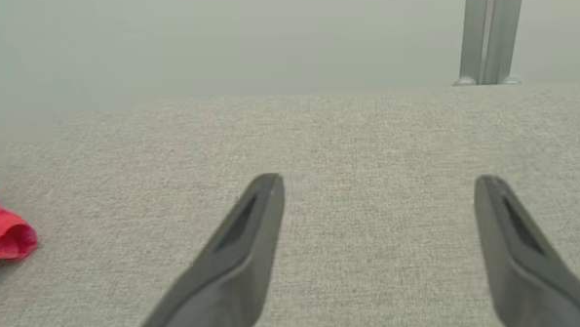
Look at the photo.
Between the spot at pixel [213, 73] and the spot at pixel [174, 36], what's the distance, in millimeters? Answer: 74
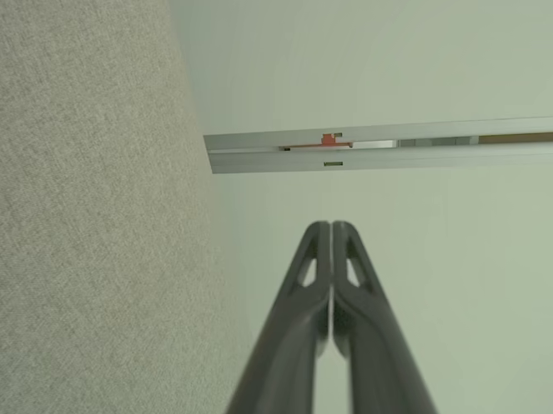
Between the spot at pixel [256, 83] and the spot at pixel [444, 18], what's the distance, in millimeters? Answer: 318
